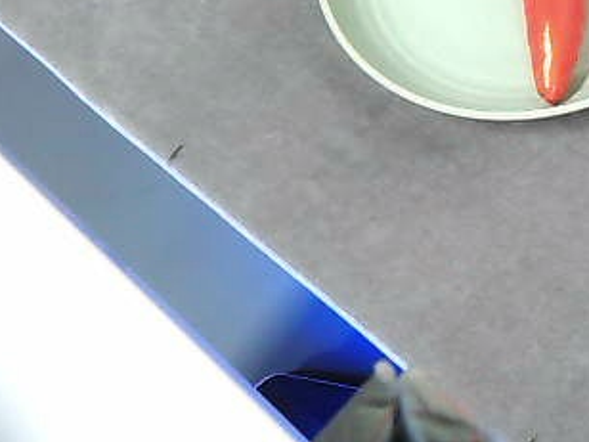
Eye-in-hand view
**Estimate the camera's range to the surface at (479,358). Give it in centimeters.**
34.5 centimeters from the camera.

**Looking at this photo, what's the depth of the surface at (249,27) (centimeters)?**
It's about 43.8 centimeters away.

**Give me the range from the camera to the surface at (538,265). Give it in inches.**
That's 13.7 inches.

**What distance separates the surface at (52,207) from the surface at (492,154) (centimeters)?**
27.3 centimeters or so.

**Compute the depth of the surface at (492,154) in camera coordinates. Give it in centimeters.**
Somewhere near 37.0 centimeters.

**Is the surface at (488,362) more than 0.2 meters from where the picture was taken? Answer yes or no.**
Yes

